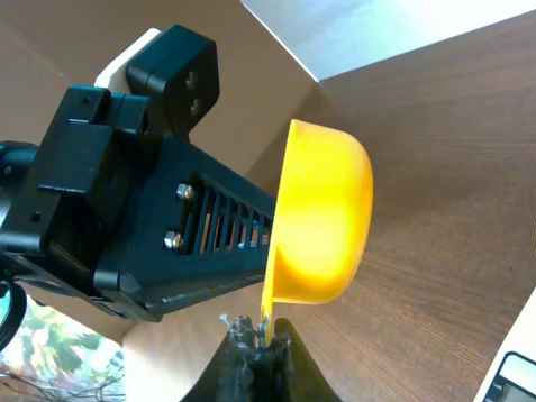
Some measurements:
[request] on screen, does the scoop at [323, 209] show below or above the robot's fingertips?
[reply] Above.
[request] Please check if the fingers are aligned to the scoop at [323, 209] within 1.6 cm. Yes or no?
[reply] No.
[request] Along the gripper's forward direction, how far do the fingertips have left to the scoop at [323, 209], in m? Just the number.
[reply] 0.022
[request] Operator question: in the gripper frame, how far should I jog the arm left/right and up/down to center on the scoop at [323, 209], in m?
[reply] right: 0.016 and up: 0.026
